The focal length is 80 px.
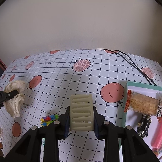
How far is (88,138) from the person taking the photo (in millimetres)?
139

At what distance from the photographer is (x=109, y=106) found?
0.579ft

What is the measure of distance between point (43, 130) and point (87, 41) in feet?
1.38

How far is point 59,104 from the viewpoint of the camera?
8.05 inches

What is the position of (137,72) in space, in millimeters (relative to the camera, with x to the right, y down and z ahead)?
(202, -36, 218)

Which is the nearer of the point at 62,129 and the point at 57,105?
the point at 62,129

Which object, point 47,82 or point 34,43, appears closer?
point 47,82

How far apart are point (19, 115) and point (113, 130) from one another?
19.4cm

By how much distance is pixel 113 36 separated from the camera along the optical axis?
1.007 ft

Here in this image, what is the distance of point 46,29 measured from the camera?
35.3 cm

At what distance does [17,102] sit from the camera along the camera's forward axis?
5.06 inches

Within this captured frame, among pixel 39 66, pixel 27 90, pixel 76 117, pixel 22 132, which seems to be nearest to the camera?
pixel 76 117

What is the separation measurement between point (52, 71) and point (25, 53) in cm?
56.9

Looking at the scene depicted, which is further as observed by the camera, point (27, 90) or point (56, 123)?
point (27, 90)

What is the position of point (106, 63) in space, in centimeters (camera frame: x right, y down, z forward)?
(9.4, -6.7, 26.5)

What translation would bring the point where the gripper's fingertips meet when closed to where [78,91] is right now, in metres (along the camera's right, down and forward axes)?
(-0.005, -0.019, 0.092)

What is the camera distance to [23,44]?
48.3cm

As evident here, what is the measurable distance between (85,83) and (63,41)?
0.33 metres

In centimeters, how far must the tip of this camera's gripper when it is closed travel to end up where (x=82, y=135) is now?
8.0

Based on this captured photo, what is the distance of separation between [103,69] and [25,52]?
0.72m

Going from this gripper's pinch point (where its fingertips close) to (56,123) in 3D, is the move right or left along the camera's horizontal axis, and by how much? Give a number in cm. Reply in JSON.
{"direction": "left", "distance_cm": 2.7}

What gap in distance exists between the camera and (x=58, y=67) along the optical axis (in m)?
0.30

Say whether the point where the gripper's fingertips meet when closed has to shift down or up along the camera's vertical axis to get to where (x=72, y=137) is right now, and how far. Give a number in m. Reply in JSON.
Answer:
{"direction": "down", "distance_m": 0.084}

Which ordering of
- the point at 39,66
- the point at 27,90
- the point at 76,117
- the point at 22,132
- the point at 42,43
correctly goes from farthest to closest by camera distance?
the point at 42,43 → the point at 39,66 → the point at 27,90 → the point at 22,132 → the point at 76,117

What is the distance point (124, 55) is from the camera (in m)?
0.28

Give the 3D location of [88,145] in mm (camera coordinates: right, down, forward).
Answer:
(18, 145, 128)

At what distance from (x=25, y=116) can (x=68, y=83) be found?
19.8 cm
